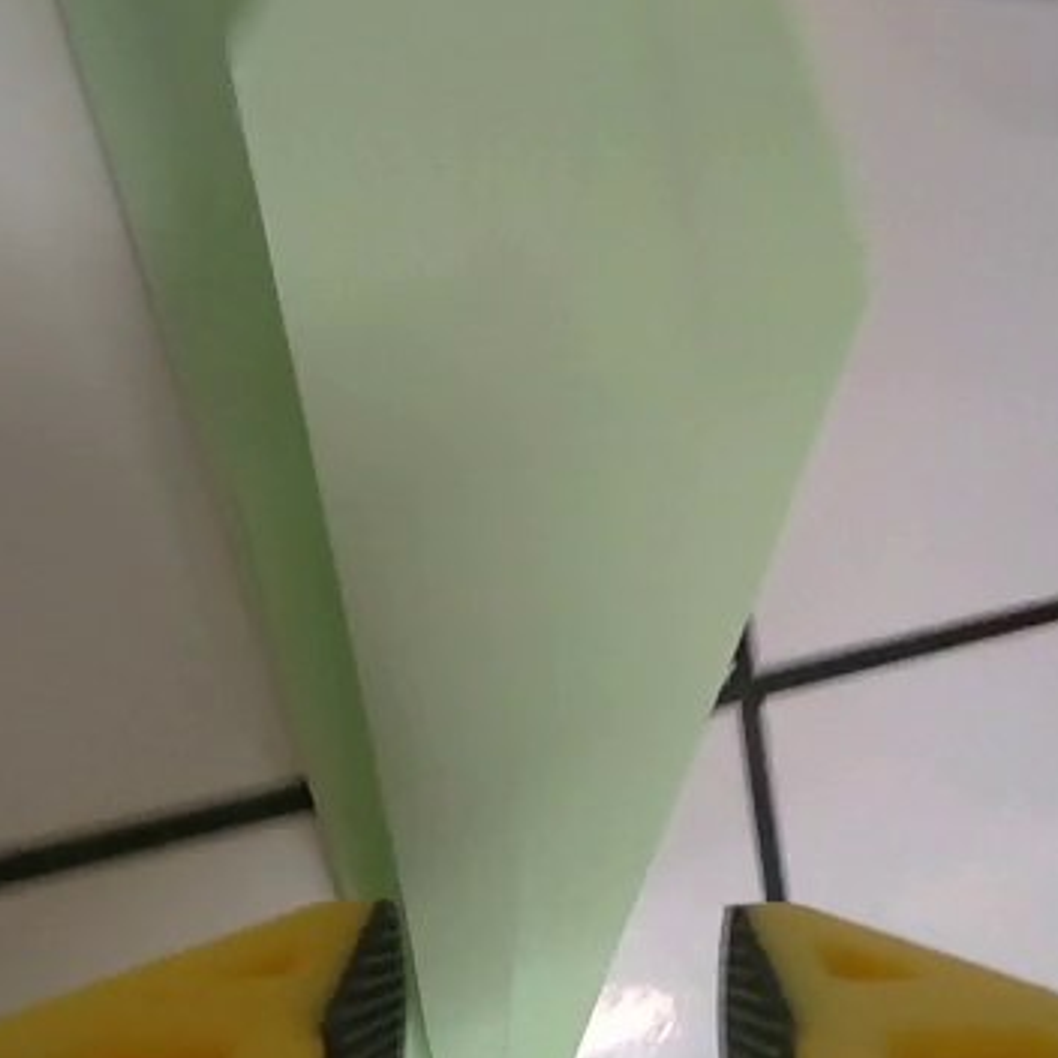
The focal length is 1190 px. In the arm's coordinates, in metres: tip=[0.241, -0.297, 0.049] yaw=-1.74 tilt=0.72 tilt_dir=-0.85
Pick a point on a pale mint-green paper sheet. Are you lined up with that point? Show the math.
Pale mint-green paper sheet: pixel (452, 97)
Where the gripper would land if lowered vertically: (371, 858)
Gap right in the picture ≈ 0.008 m
Gap up in the picture ≈ 0.088 m
Picture right, in the arm's axes = (cos(yaw), sin(yaw)) = (cos(-1.74), sin(-1.74)) = (-0.168, -0.986)
Picture up, in the arm's axes = (-sin(yaw), cos(yaw)) = (0.986, -0.168)
Move = gap right × picture right + gap up × picture up = 0.008 × (-0.168, -0.986) + 0.088 × (0.986, -0.168) = (0.085, -0.023) m
Goal = tip + move = (0.241, -0.297) + (0.085, -0.023) = (0.326, -0.320) m
Length of the move = √(0.085² + (-0.023)²) = 0.088 m
Lined up (within 0.02 m)? 0.088 ≥ 0.02, so no
